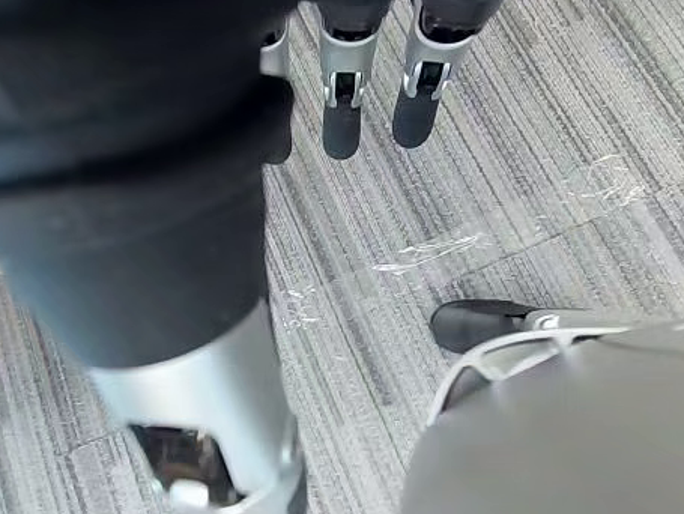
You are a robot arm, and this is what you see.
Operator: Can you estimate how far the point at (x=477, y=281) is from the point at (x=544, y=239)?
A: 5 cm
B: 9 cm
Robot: B: 9 cm
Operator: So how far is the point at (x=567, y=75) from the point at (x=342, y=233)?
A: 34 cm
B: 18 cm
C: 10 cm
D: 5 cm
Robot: A: 34 cm
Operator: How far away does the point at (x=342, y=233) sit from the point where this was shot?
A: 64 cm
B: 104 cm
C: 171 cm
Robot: A: 64 cm
